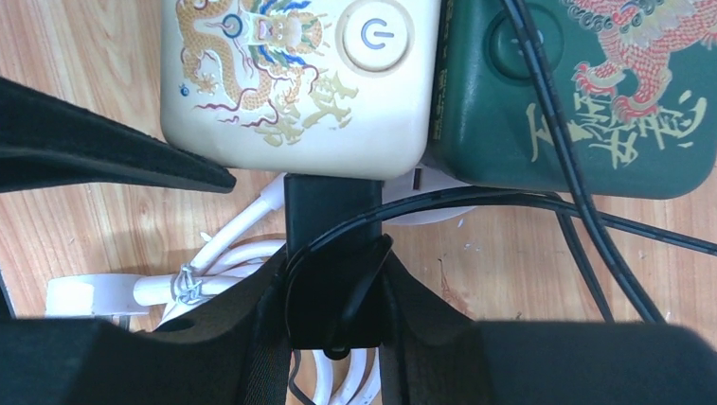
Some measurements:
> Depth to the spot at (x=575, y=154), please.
About 79 mm
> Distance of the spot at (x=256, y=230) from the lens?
About 174 mm
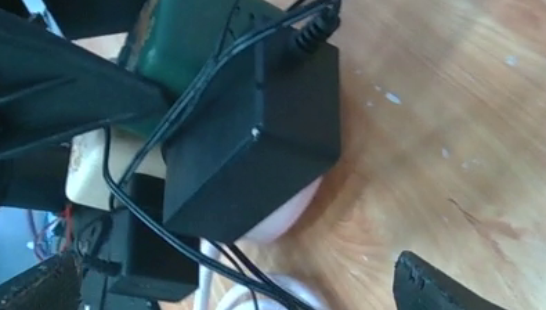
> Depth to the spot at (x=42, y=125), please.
About 235 mm
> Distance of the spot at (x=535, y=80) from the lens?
About 203 mm
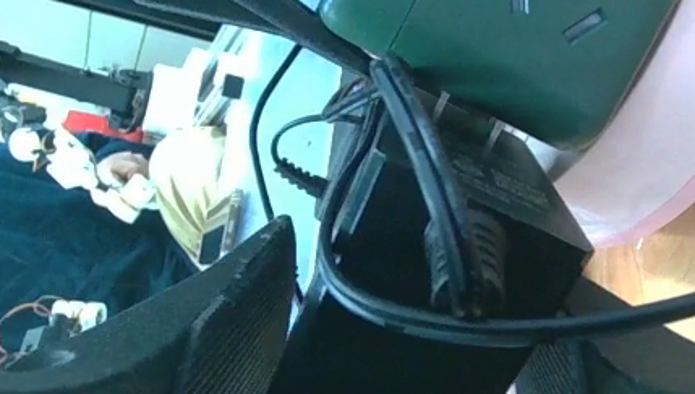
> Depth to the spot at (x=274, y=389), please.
About 101 mm
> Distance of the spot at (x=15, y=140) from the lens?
About 1026 mm
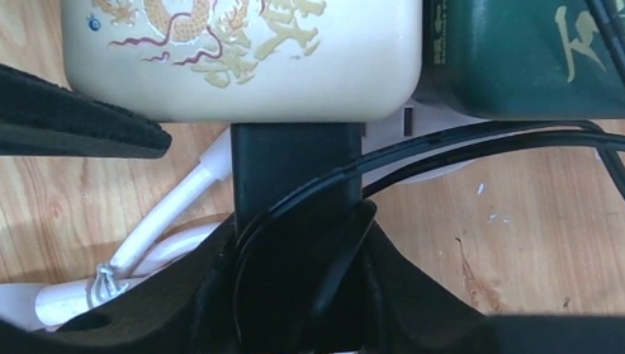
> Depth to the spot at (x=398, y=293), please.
About 89 mm
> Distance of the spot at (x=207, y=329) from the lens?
About 98 mm
